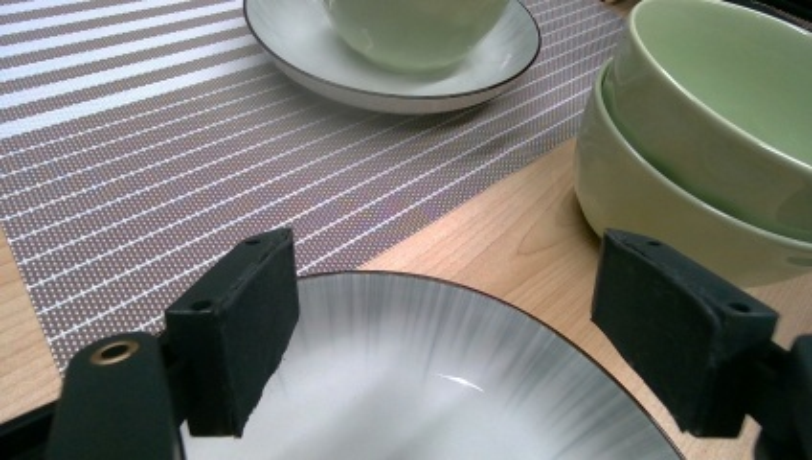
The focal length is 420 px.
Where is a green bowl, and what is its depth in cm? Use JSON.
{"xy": [632, 200], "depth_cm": 15.7}
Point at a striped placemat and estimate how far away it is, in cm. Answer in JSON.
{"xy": [173, 152], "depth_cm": 20.2}
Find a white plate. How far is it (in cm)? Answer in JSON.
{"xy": [288, 23], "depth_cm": 26.1}
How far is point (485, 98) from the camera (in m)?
0.221
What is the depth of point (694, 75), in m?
0.202
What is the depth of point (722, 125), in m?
0.121
